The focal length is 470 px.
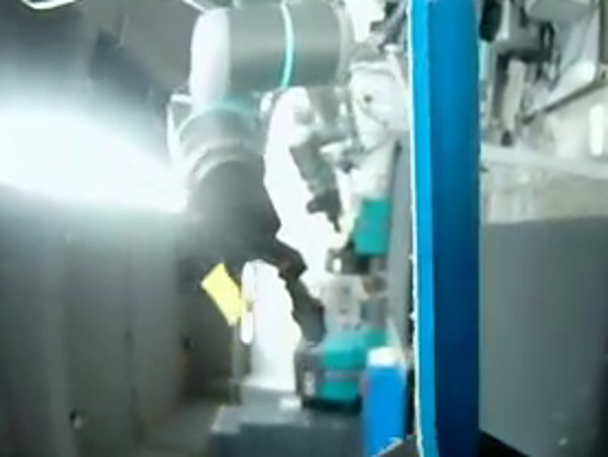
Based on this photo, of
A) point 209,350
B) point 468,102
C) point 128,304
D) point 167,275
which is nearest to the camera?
point 468,102

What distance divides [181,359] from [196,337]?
42.7 cm

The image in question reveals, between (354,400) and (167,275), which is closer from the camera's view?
(354,400)

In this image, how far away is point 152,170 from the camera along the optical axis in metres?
3.139

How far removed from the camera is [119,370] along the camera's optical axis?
4.158 meters

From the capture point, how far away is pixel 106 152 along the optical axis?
249.9cm

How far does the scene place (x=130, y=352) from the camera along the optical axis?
4.404 meters

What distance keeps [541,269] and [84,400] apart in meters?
4.084

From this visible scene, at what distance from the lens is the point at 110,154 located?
8.379 ft

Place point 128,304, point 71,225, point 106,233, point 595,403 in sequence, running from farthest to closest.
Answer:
point 128,304, point 106,233, point 71,225, point 595,403

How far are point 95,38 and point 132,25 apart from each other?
17.27 inches

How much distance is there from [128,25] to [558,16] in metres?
3.034

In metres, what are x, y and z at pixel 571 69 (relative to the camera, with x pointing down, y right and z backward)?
(-0.696, 1.052, -1.613)

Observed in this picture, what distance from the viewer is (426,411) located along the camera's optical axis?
0.252 feet

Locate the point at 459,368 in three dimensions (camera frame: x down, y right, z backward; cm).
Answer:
(2.5, 2.7, -7.5)

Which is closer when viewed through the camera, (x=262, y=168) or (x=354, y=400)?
(x=262, y=168)

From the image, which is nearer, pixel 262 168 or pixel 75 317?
pixel 262 168

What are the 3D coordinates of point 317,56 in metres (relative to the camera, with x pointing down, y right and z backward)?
(-0.182, 0.005, -0.475)

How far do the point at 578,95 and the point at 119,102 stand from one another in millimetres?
3327

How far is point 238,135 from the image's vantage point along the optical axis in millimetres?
480

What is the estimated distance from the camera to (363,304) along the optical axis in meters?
5.853

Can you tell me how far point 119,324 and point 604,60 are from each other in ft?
14.081

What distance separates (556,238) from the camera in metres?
0.287
